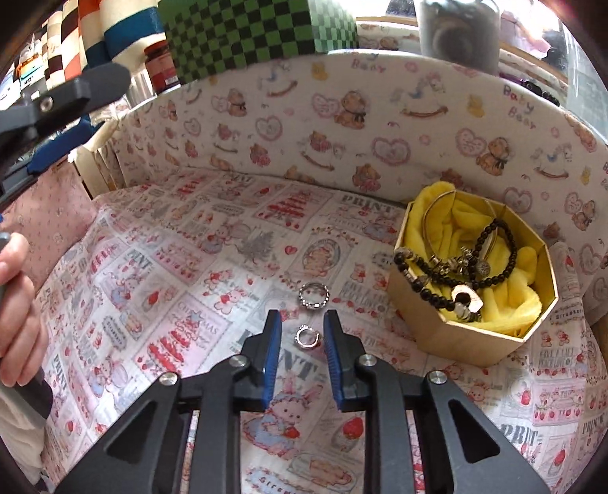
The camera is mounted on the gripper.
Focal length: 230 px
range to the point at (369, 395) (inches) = 2.5
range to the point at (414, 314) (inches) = 4.7
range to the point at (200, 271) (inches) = 7.1
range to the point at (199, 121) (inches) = 10.0
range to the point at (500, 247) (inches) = 5.0
